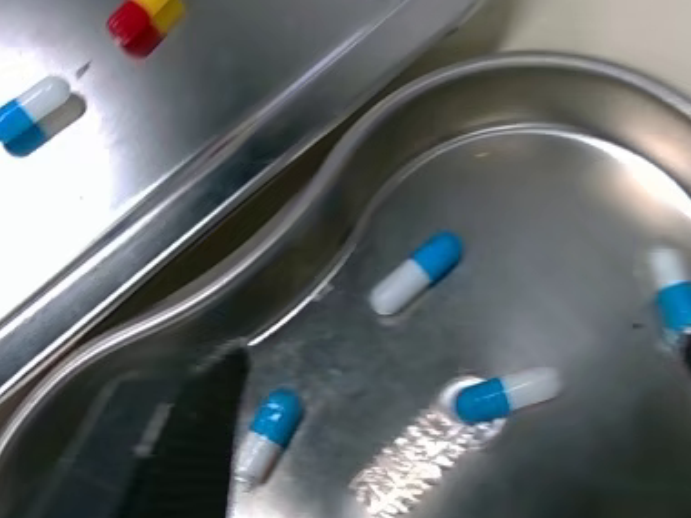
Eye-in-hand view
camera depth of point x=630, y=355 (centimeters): 14.4
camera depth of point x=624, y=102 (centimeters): 15.1
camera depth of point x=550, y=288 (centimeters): 15.2
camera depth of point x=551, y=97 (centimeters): 15.6
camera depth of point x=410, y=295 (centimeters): 15.4
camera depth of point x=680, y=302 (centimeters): 14.1
